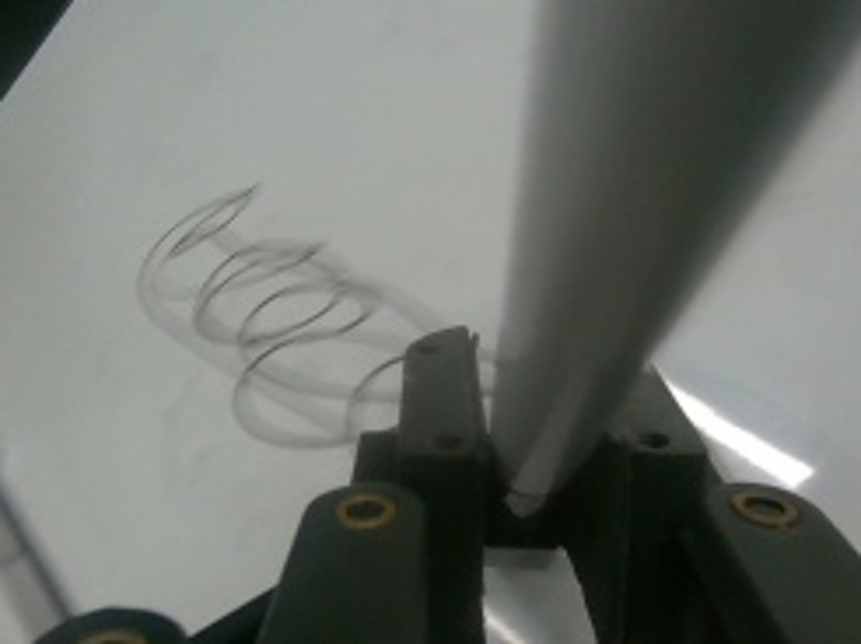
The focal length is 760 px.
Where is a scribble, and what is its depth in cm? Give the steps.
Pixel: (306, 327)
Opposite edges: (235, 380), (328, 248)
Size in the image = sqrt((328 - 235)^2 + (380 - 248)^2) = 161 px
Actual size: about 3.4 cm
Depth = focal length * actual size / size in the image = 760 * 3.4 / 161 = 16.0 cm
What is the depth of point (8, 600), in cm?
19.5
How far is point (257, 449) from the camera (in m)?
0.150
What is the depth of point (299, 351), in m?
0.154
